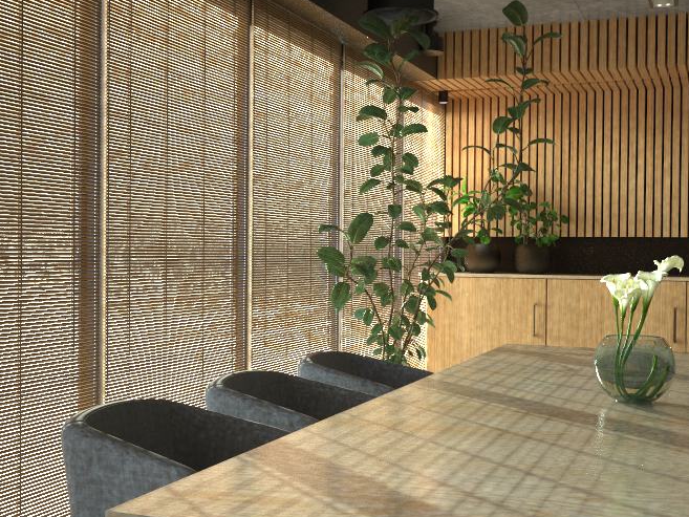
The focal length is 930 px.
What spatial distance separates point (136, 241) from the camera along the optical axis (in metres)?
4.62

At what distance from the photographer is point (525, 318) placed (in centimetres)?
878

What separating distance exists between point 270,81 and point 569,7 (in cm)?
302

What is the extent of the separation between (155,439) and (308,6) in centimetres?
357

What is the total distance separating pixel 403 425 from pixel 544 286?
6022 mm

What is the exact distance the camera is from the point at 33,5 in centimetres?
392

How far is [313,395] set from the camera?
4.22m

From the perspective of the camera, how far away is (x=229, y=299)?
550cm

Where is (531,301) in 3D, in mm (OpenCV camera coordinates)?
(1762, 406, 8760)

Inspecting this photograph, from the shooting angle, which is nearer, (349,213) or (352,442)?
(352,442)

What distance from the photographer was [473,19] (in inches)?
317

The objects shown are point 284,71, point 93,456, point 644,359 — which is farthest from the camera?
point 284,71

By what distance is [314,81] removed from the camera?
6612mm

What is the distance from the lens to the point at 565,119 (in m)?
9.23

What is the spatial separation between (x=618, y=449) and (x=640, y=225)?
266 inches

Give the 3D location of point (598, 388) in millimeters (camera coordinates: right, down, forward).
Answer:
(1033, 529, 3777)

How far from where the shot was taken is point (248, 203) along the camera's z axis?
5.75 meters

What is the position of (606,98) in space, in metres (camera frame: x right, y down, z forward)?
(2.56, -1.57, 9.09)

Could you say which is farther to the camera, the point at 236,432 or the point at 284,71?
the point at 284,71

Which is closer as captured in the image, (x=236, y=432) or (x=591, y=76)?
(x=236, y=432)

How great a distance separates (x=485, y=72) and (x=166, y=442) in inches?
230

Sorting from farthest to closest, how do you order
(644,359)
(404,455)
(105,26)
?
(105,26) > (644,359) > (404,455)

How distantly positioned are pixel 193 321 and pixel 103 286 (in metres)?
0.81
